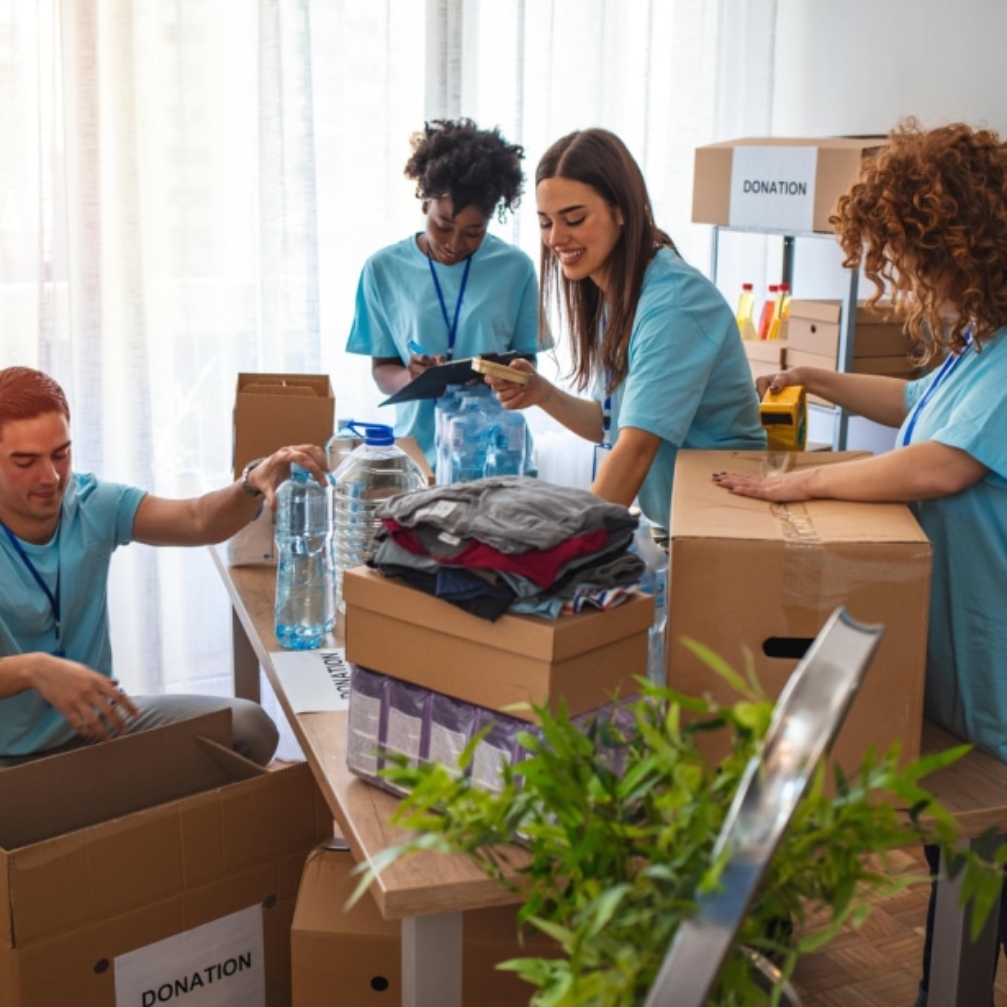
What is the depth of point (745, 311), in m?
3.914
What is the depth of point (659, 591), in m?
1.865
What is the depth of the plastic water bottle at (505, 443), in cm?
260.9
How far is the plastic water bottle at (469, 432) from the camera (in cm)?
254.5
